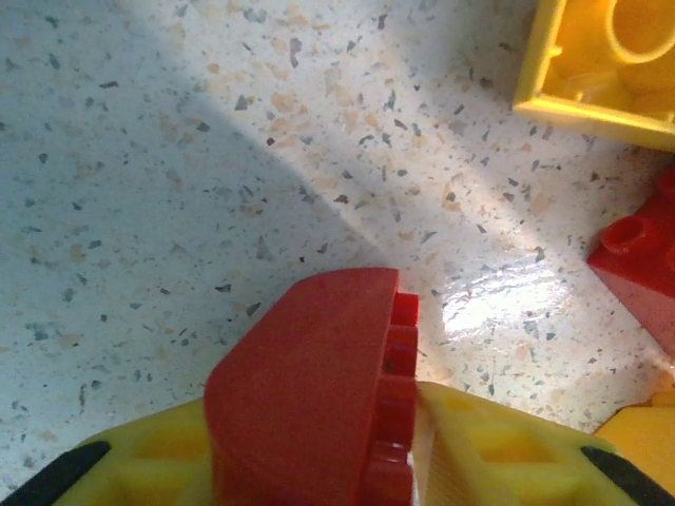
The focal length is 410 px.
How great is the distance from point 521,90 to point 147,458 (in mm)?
82

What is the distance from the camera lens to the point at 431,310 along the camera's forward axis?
93 mm

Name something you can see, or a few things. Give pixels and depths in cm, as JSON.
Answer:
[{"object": "red brick", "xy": [316, 390], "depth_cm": 6.0}]

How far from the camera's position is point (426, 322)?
94 millimetres

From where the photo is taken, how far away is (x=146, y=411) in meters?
0.092

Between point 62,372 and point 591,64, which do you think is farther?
point 62,372

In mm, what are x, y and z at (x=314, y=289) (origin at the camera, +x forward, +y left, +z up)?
(83, 5, -7)

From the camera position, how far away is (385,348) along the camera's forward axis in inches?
2.95

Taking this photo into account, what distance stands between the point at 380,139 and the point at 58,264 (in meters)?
0.069

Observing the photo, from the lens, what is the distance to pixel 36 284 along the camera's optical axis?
0.082 m

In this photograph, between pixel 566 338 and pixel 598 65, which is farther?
pixel 566 338

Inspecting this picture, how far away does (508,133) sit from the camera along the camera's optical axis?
0.085m

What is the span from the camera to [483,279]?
9.3 centimetres

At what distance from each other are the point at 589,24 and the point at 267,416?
0.075m

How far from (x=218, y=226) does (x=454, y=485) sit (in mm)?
62

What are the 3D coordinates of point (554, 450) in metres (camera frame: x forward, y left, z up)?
(0.062, -0.033, -0.030)

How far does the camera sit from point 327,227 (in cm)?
8.6
